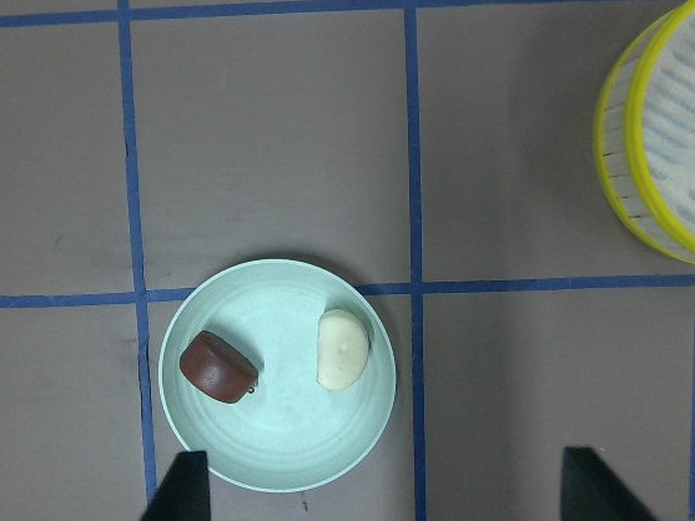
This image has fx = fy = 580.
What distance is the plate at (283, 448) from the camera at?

~51.4 cm

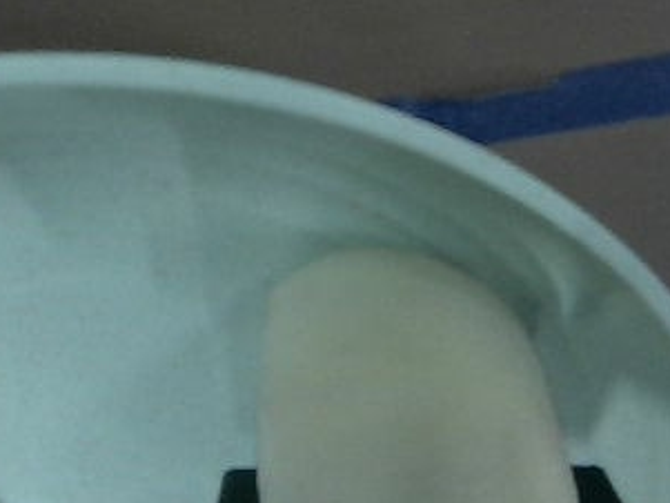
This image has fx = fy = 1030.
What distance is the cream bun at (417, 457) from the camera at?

~13.0 cm

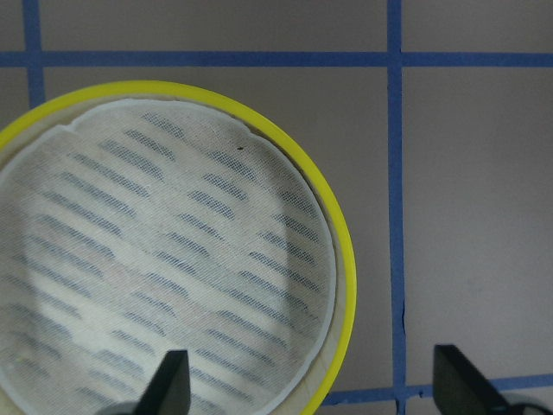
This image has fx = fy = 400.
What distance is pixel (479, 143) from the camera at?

~28.0 cm

